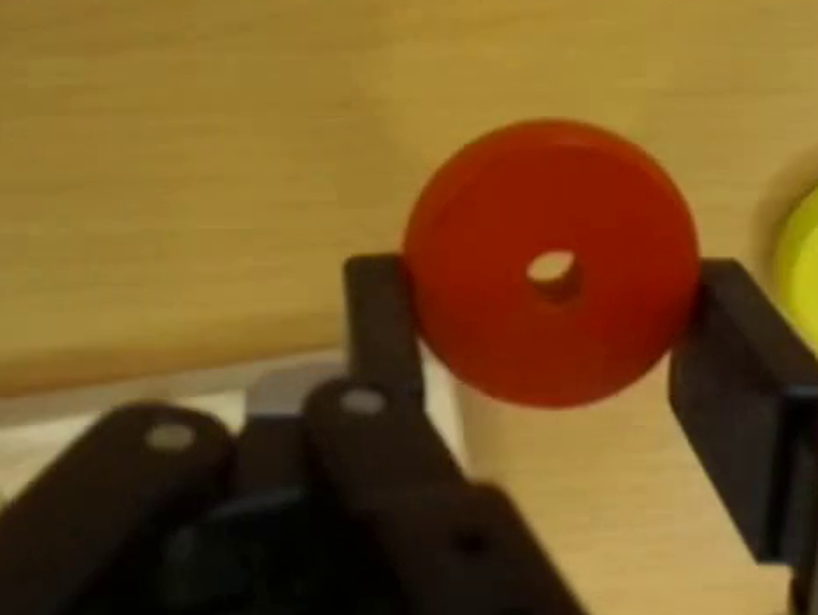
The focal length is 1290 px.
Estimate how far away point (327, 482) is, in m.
0.12
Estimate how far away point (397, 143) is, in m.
0.24
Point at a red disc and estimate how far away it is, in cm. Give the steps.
Position in the image: (546, 239)
Opposite edges: (523, 123), (584, 403)
Size in the image = √((584 - 523)² + (403 - 123)²) = 287 px
True size ≈ 3.6 cm
Depth = focal length · true size / size in the image = 1290 · 3.6 / 287 = 16.2 cm
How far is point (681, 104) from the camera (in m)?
0.23
